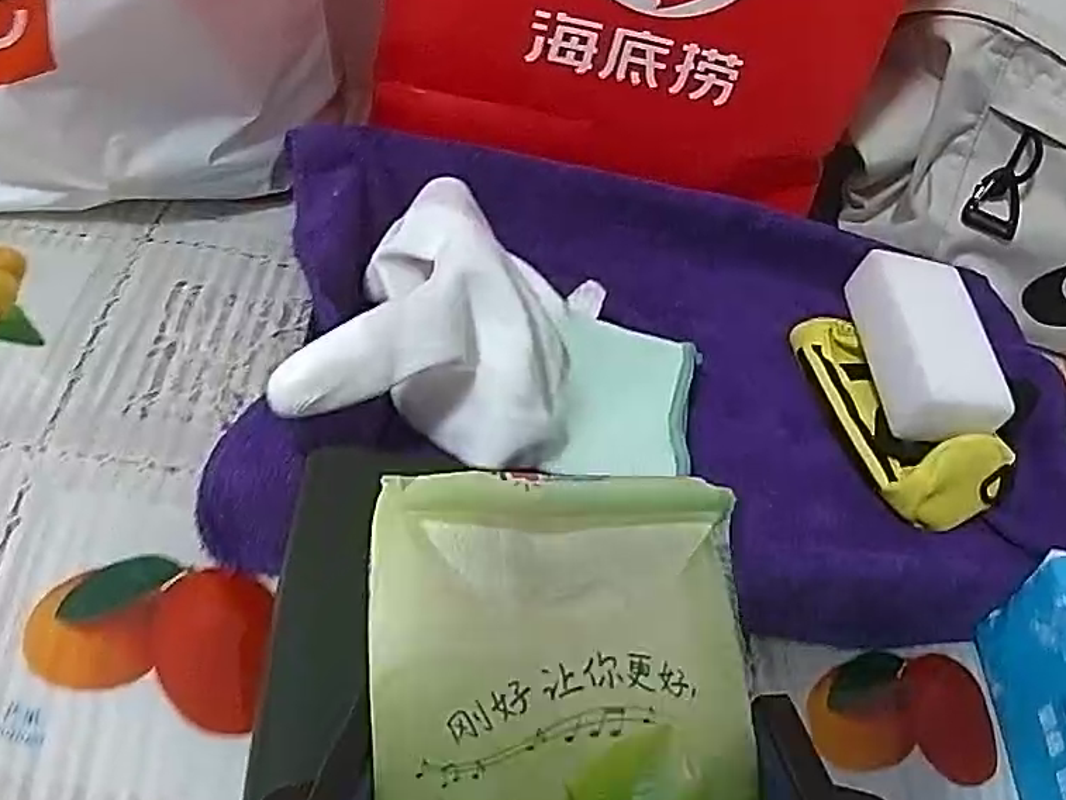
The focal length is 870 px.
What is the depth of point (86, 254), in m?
0.311
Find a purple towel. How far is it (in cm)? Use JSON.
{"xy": [724, 276], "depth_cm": 40.5}
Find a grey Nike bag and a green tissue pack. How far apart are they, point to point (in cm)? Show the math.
Grey Nike bag: at (1006, 162), depth: about 39.9 cm
Green tissue pack: at (559, 702), depth: about 10.3 cm
Gap across the image: about 31.0 cm
Depth gap = 39.9 - 10.3 = 29.6 cm
Straight-line distance = sqrt(gap across the image^2 + depth gap^2) = sqrt(31.0^2 + 29.6^2) = 42.9 cm
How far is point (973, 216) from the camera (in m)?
0.407
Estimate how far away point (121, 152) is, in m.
0.294
